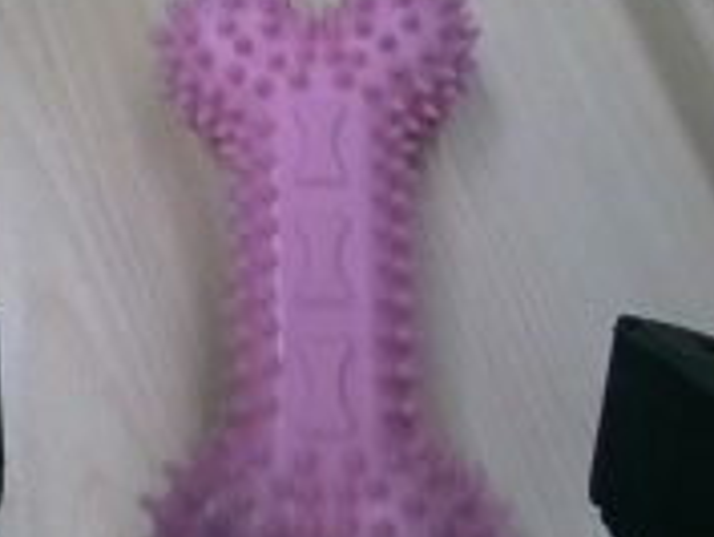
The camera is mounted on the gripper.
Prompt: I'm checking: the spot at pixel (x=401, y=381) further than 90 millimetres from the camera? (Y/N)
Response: Y

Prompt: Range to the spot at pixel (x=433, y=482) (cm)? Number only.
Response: 13.5

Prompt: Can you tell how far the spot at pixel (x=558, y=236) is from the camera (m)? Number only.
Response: 0.178

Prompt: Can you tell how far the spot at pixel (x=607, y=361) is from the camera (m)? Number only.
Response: 0.171

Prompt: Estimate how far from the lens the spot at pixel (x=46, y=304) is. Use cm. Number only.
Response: 16.4

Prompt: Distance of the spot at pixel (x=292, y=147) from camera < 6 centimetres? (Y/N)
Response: N

